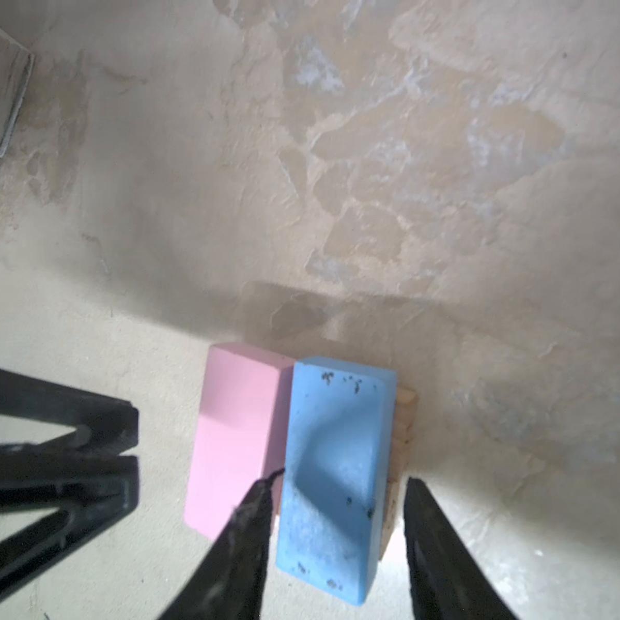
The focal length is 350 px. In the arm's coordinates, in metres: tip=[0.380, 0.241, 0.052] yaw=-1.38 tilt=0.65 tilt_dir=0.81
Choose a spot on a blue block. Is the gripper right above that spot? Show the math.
Blue block: pixel (342, 405)
Spot straight below the gripper: (342, 496)
Offset right in the picture ≈ 0.001 m
Offset up in the picture ≈ 0.024 m
Picture right, in the arm's axes = (cos(yaw), sin(yaw)) = (cos(-1.38), sin(-1.38)) = (0.190, -0.982)
Picture up, in the arm's axes = (-sin(yaw), cos(yaw)) = (0.982, 0.190)
Move = offset right * picture right + offset up * picture up = 0.001 * (0.190, -0.982) + 0.024 * (0.982, 0.190) = (0.024, 0.004) m
Target = tip + move = (0.380, 0.241) + (0.024, 0.004) = (0.404, 0.245) m
Distance to move = sqrt(0.024^2 + 0.004^2) = 0.024 m
Lined up (within 0.02 m)? 0.024 >= 0.02, so no
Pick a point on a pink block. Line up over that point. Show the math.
Pink block: pixel (238, 450)
Spot straight below the gripper: (342, 496)
Offset right in the picture ≈ -0.036 m
Offset up in the picture ≈ 0.007 m
Picture right, in the arm's axes = (cos(yaw), sin(yaw)) = (cos(-1.38), sin(-1.38)) = (0.190, -0.982)
Picture up, in the arm's axes = (-sin(yaw), cos(yaw)) = (0.982, 0.190)
Move = offset right * picture right + offset up * picture up = -0.036 * (0.190, -0.982) + 0.007 * (0.982, 0.190) = (0.000, 0.037) m
Target = tip + move = (0.380, 0.241) + (0.000, 0.037) = (0.380, 0.278) m
Distance to move = sqrt(0.000^2 + 0.037^2) = 0.037 m
Lined up to begin with (within 0.02 m)? 0.037 >= 0.02, so no
